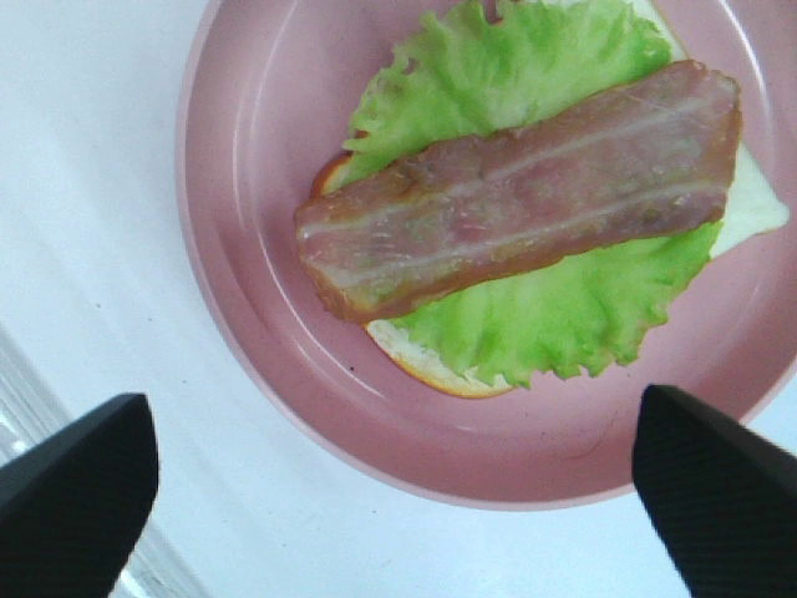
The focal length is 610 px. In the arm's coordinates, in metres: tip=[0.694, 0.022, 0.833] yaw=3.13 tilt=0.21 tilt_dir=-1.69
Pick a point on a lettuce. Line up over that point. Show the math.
Lettuce: at (466, 75)
Going straight down, the gripper lands at: (386, 335)
Offset right in the picture ≈ 0.022 m
Offset up in the picture ≈ 0.080 m
Picture right, in the arm's axes = (cos(yaw), sin(yaw)) = (cos(3.13), sin(3.13)) = (-1.000, 0.012)
Picture up, in the arm's axes = (-sin(yaw), cos(yaw)) = (-0.012, -1.000)
Move = offset right · picture right + offset up · picture up = 0.022 · (-1.000, 0.012) + 0.080 · (-0.012, -1.000) = (-0.023, -0.080) m
Goal = tip + move = (0.694, 0.022) + (-0.023, -0.080) = (0.671, -0.058) m
Length of the move = √((-0.023)² + (-0.080)²) = 0.083 m
Already lined up (within 0.02 m)? 0.083 ≥ 0.02, so no
